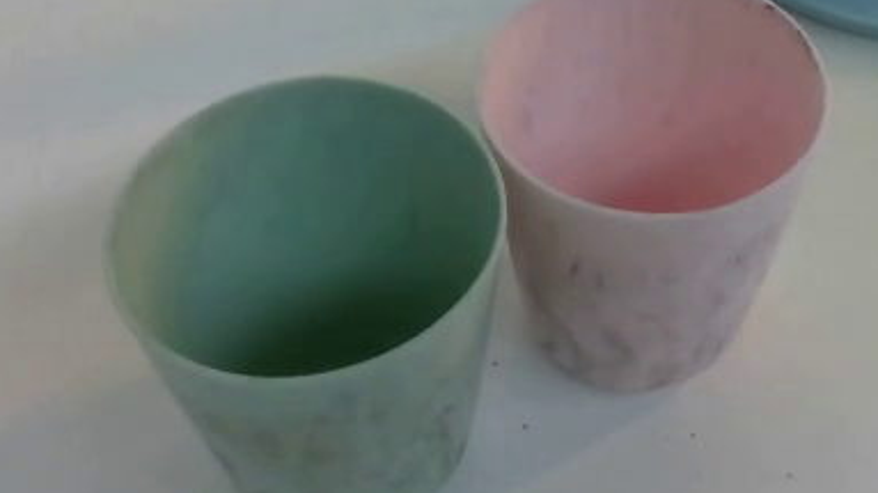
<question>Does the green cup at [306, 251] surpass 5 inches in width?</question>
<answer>No.</answer>
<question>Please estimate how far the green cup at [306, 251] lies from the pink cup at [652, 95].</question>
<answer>3.6 inches.</answer>
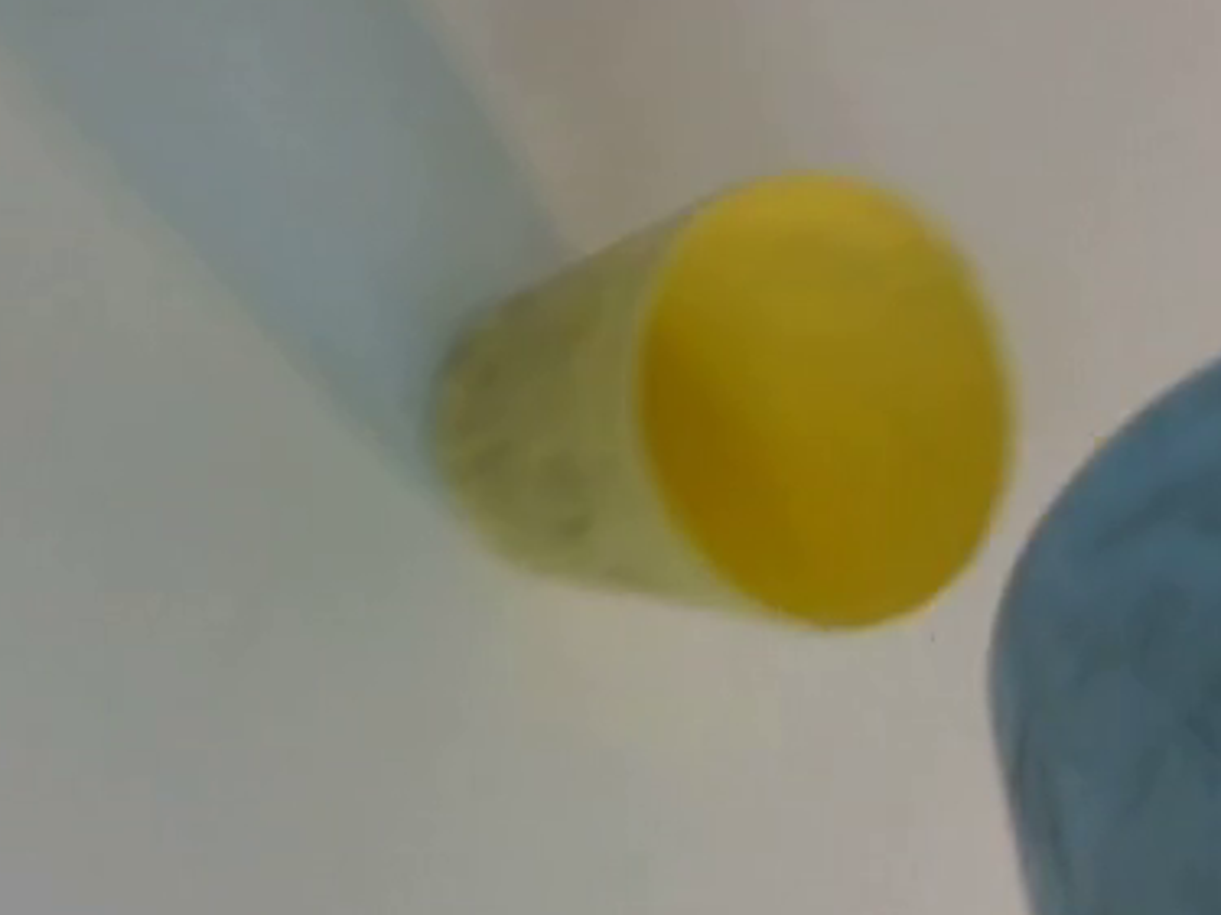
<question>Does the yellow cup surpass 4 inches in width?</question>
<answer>No.</answer>
